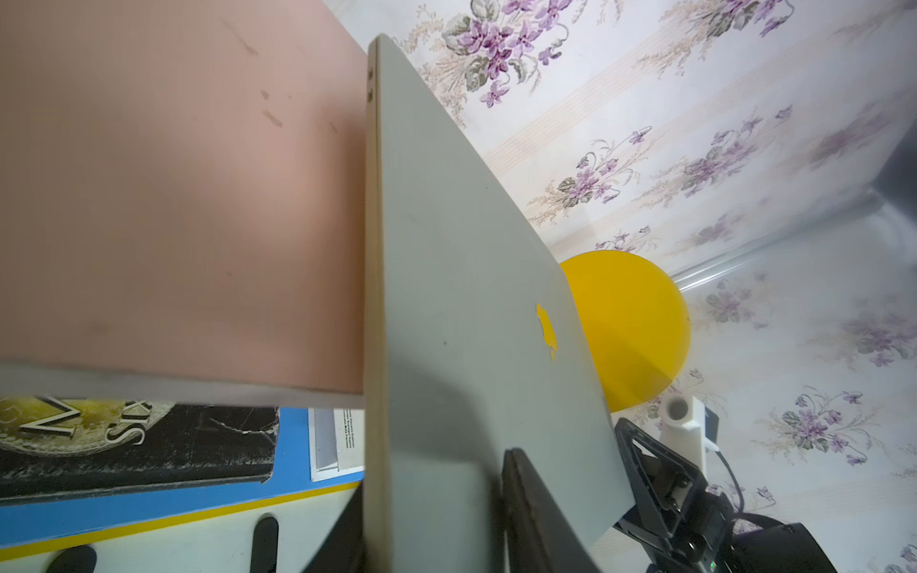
L/R of the worn black book @ (78, 448) w.r.t. gripper	left
lens-to-worn black book @ (78, 448) distance	20.1 cm
